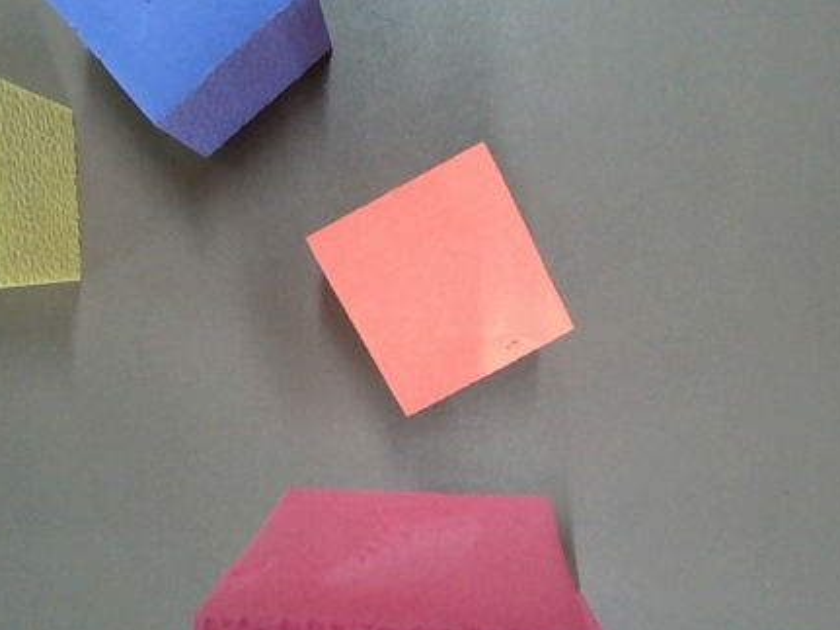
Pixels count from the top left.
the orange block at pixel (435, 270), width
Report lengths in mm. 59
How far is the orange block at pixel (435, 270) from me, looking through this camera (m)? 0.225
